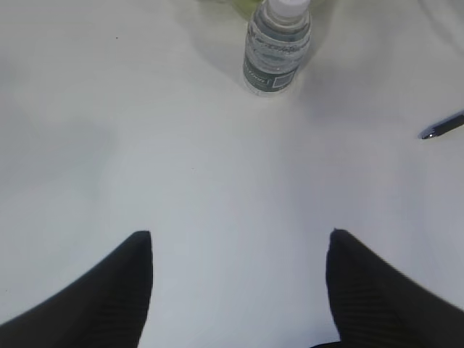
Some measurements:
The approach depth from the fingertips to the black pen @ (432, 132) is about 30.3 centimeters.
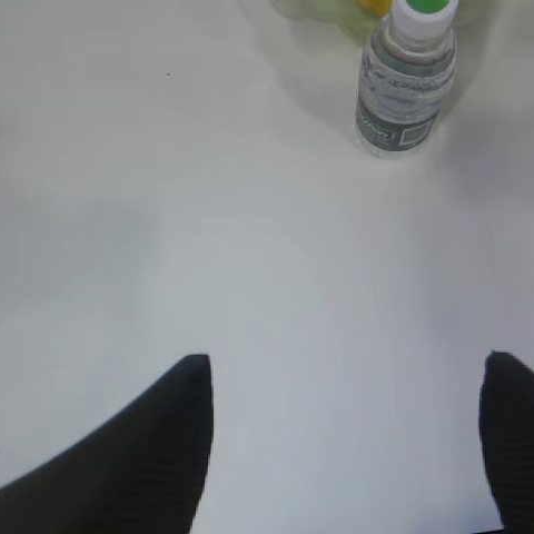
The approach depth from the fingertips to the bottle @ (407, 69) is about 23.0 centimeters.
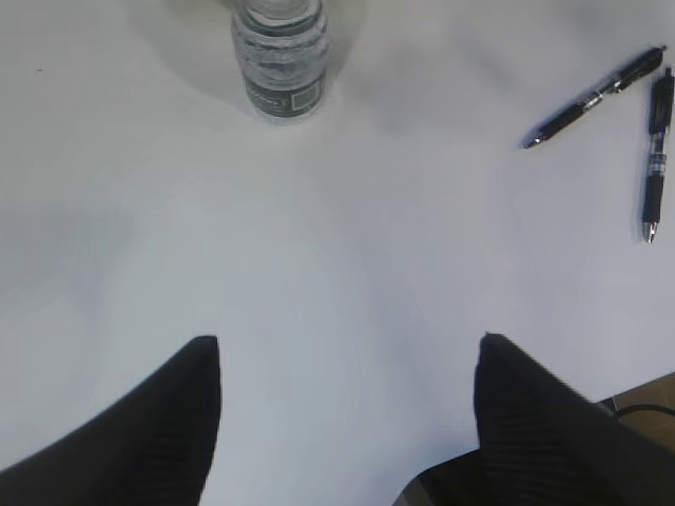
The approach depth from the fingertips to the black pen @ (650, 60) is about 34.4 centimeters.
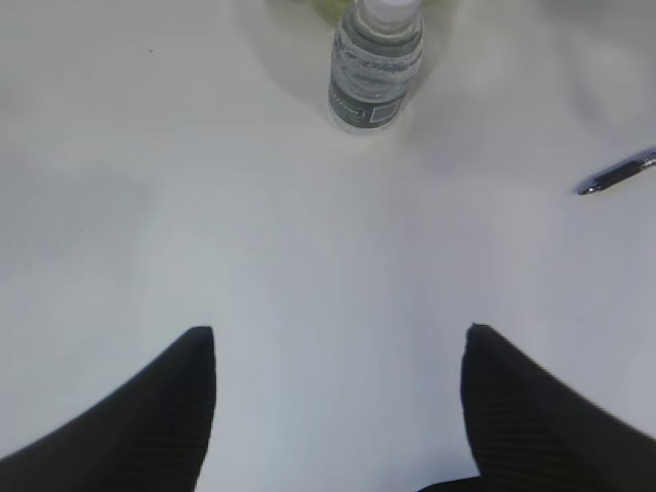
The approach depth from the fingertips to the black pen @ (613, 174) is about 31.3 centimeters.
